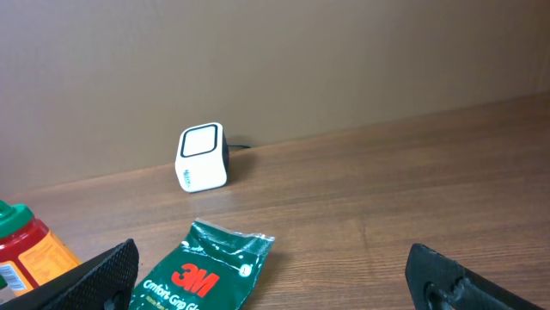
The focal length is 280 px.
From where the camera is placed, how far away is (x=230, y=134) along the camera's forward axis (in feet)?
2.076

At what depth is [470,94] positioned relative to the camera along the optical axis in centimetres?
56.8

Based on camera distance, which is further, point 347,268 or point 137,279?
point 137,279

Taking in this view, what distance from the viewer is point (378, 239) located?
0.323 meters

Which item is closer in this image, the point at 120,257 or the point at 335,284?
the point at 120,257

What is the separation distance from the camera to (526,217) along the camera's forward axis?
0.304m

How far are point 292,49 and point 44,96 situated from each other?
21.69 inches

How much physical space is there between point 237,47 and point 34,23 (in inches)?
15.65

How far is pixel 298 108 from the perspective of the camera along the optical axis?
23.52 inches

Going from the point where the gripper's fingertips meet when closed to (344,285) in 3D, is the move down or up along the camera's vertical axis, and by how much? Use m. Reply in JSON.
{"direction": "down", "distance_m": 0.098}

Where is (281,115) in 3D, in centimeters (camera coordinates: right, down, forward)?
(2.0, -8.3, 60.6)

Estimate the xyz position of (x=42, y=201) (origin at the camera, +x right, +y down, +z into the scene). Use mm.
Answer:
(-531, 111, 638)

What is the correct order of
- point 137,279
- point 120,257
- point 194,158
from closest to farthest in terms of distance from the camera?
point 120,257
point 137,279
point 194,158

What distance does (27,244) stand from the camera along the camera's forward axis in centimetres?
23.7

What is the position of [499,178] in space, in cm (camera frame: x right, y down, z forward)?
(30.3, 3.3, 36.8)

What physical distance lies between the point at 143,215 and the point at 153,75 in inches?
11.31

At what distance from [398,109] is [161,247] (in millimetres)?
519

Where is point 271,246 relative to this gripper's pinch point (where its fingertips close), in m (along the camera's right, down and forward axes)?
(-0.001, 0.071, 0.225)

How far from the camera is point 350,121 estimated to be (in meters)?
0.606

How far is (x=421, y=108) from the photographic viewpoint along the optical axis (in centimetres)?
58.5

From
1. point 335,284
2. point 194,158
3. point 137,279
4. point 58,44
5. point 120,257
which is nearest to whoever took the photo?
point 120,257

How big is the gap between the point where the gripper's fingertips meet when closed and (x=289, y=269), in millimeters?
241

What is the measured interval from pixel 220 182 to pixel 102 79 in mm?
346

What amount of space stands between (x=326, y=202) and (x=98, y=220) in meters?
0.415

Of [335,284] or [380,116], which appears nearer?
[335,284]

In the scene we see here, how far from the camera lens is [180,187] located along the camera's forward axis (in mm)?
548

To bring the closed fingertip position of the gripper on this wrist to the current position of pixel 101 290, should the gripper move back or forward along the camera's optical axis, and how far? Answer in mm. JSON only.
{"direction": "back", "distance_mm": 19}
